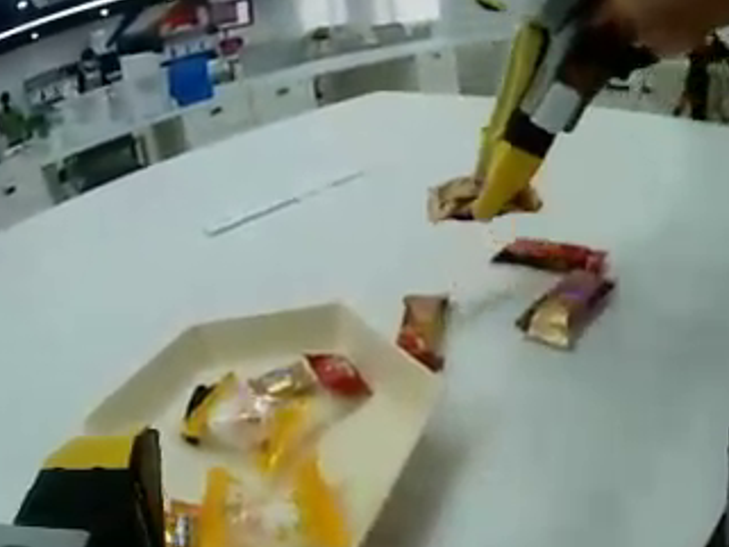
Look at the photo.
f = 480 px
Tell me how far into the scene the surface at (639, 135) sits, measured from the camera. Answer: 26.1 in
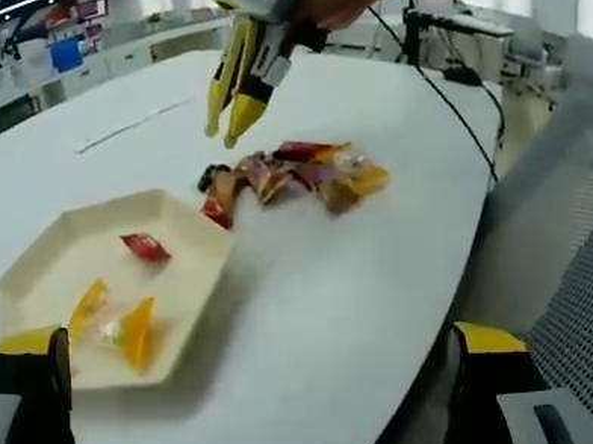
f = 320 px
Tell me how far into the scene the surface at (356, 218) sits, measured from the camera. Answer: 11.5 in
